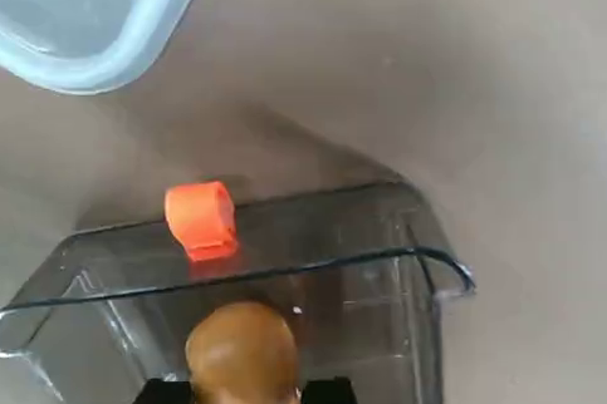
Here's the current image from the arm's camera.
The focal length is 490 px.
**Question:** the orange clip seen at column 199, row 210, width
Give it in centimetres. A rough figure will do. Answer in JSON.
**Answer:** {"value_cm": 2}

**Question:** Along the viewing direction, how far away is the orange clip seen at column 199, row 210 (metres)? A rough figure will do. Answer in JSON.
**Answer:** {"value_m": 0.13}

